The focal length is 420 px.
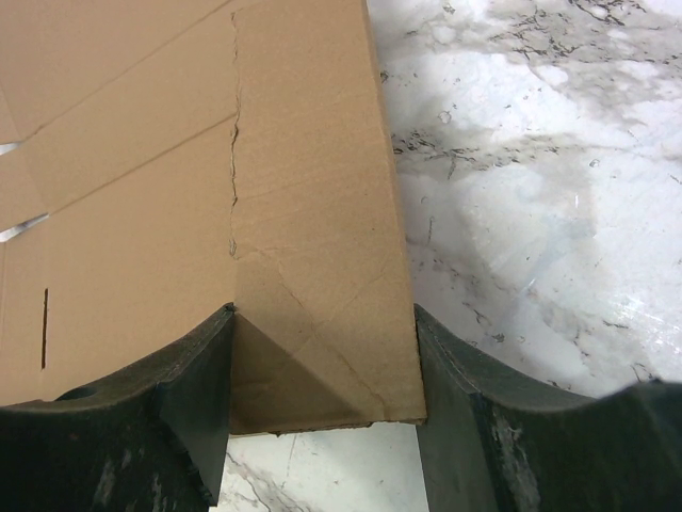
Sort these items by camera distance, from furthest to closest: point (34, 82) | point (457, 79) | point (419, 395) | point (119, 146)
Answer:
point (34, 82), point (119, 146), point (457, 79), point (419, 395)

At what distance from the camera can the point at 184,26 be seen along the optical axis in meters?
0.26

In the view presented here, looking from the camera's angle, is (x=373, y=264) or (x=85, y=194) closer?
(x=373, y=264)

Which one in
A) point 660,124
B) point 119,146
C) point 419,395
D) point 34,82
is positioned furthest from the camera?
point 34,82

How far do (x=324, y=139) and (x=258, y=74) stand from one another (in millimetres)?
47

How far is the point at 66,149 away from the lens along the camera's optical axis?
12.17 inches

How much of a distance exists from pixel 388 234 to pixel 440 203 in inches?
2.81

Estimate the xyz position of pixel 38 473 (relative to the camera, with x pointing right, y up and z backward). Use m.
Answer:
(-0.037, -0.026, -0.050)

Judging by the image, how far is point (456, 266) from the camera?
0.612ft

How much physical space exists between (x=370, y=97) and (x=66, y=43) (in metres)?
0.28

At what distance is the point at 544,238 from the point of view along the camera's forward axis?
171 millimetres

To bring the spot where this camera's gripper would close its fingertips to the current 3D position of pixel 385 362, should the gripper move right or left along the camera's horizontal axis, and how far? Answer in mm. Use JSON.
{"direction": "right", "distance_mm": 17}

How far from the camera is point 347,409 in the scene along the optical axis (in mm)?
119

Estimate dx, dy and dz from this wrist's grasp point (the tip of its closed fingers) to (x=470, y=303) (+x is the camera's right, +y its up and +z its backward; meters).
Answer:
(0.061, 0.000, -0.033)

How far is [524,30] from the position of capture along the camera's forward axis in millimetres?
182

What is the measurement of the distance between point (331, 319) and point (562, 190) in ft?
0.37

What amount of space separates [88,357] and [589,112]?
0.32 metres

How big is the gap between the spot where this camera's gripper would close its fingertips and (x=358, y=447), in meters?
0.09

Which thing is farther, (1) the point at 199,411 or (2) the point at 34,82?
(2) the point at 34,82

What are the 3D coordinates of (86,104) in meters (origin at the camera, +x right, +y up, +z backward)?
(-0.186, 0.112, -0.298)

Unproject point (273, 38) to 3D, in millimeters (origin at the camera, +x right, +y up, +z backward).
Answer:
(-29, 89, -169)

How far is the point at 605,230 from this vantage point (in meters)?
0.16

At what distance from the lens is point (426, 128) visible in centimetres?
19.8

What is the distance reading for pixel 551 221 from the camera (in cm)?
17.1

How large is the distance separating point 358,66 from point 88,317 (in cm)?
24.6

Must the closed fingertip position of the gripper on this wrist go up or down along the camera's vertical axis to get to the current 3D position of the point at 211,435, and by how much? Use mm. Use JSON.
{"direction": "down", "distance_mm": 24}

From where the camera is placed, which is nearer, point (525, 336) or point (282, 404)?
point (282, 404)
